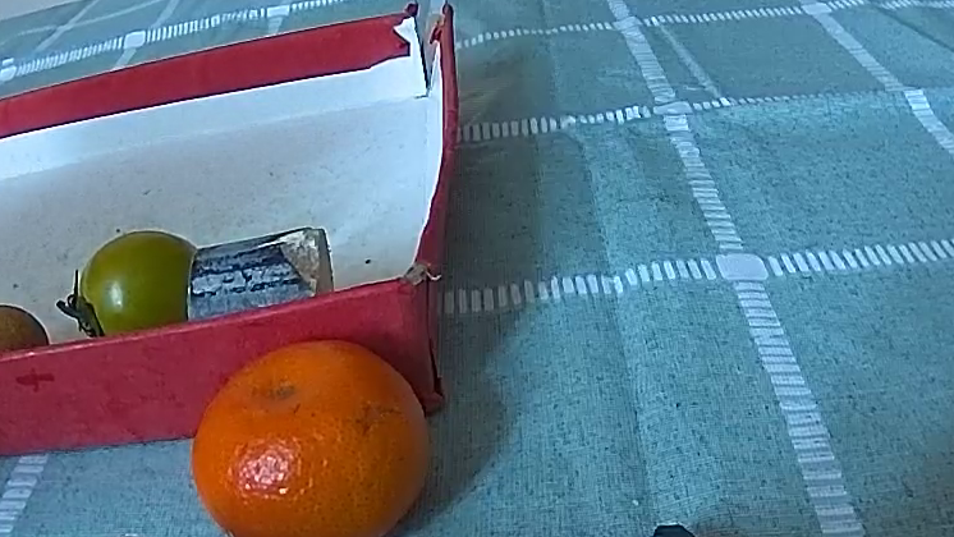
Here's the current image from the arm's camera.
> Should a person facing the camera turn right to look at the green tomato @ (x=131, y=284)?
Yes.
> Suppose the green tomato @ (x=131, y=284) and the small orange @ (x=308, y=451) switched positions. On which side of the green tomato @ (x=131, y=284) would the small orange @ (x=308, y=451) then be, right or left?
Left.
